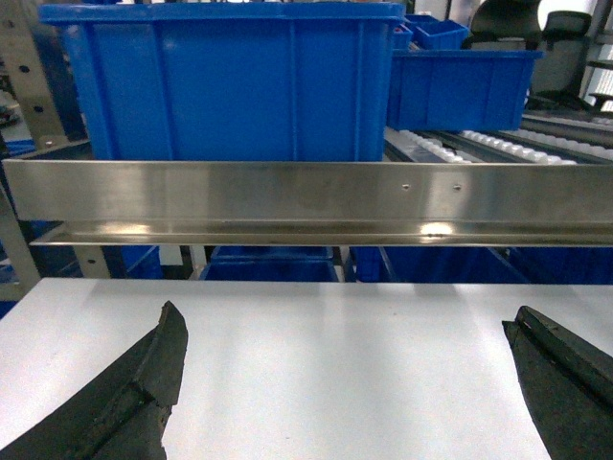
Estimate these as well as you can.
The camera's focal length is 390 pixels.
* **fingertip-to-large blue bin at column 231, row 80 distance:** 360 mm.
